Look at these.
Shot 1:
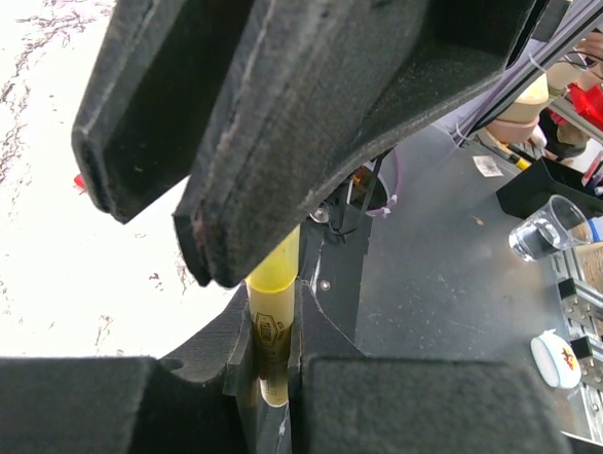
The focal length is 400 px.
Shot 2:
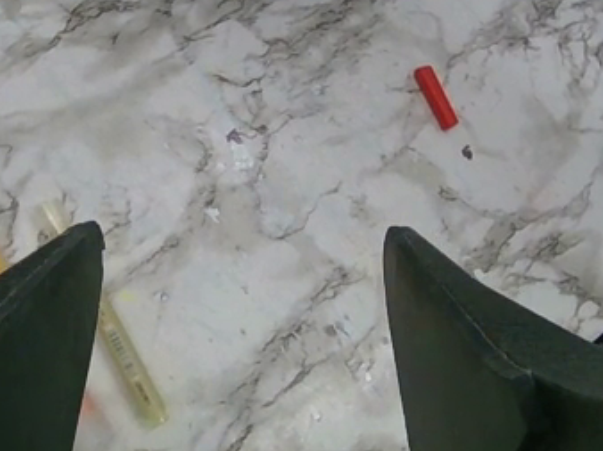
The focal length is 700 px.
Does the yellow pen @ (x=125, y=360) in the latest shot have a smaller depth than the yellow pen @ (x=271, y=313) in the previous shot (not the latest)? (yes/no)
No
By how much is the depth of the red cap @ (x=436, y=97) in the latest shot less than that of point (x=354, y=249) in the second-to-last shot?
0.079 metres
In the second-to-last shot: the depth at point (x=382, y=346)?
Roughly 0.454 metres
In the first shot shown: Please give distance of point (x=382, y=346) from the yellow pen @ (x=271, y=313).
Roughly 0.387 metres
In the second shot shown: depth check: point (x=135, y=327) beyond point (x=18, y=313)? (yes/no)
Yes
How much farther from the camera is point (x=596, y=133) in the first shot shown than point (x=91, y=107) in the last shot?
0.870 metres
